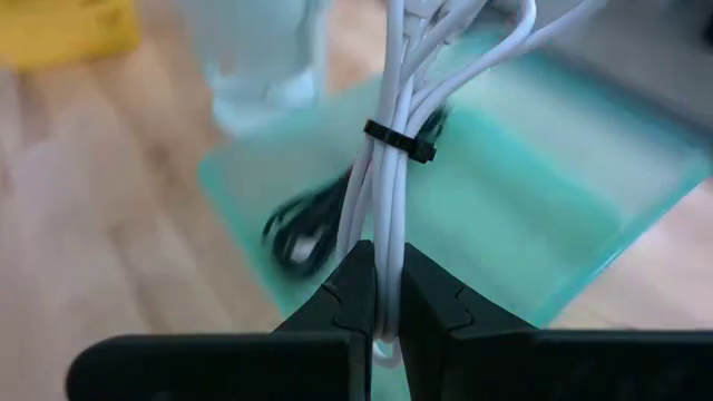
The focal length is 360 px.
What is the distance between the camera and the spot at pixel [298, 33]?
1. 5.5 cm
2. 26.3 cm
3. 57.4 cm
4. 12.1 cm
2
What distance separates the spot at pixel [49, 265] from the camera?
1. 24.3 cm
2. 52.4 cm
1
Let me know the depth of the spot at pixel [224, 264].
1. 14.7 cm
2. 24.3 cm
2
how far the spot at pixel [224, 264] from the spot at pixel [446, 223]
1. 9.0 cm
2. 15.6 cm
2
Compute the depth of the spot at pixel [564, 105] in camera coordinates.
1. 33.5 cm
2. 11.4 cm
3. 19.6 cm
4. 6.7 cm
1
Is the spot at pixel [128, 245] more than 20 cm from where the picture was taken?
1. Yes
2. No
1
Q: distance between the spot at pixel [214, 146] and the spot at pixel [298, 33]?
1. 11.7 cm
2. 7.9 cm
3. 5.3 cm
1
